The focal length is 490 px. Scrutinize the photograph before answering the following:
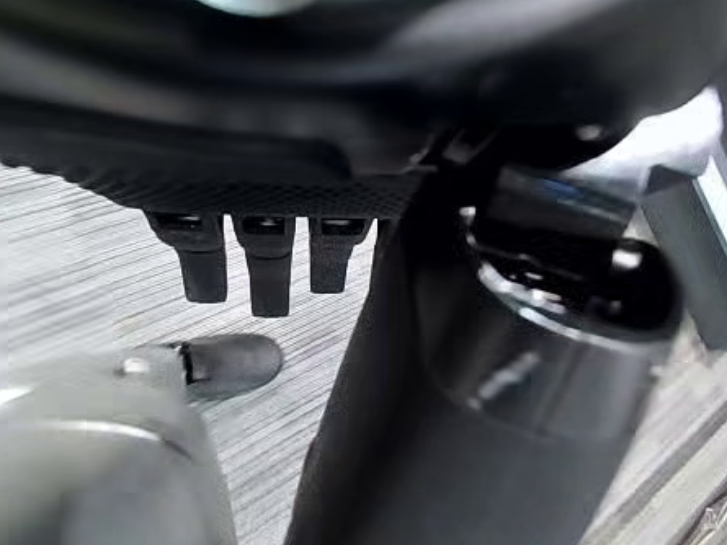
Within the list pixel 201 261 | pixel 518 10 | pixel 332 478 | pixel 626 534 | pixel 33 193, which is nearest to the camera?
pixel 518 10

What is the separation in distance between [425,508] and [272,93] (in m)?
0.056

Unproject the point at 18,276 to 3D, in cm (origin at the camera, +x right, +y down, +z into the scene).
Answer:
(-38.3, 0.5, 53.8)

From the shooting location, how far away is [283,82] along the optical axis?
0.053 m

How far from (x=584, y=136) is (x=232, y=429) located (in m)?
0.572

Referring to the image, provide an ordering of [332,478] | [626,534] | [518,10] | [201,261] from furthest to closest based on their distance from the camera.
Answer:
[626,534] → [201,261] → [332,478] → [518,10]

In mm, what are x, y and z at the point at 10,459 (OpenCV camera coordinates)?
(-88, 47, 120)

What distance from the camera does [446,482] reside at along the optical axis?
0.064 meters

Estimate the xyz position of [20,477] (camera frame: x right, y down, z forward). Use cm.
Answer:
(-8.2, 4.9, 11.6)

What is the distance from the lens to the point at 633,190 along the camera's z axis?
0.217 feet

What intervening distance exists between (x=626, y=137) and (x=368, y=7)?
3.8 centimetres

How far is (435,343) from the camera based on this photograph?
63 mm

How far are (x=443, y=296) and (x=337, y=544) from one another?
43 mm

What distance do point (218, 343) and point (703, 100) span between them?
1.644 feet

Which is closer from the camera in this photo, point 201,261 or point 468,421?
point 468,421

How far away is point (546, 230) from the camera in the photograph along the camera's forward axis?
0.067 meters

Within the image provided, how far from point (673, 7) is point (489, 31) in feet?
0.059

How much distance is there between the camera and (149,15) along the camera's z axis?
48 millimetres

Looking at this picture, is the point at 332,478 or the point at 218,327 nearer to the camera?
the point at 332,478

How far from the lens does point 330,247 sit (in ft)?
0.428

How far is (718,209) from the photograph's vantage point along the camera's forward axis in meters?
0.897

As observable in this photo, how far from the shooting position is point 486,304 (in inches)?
2.36

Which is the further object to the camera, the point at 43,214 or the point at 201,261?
the point at 43,214
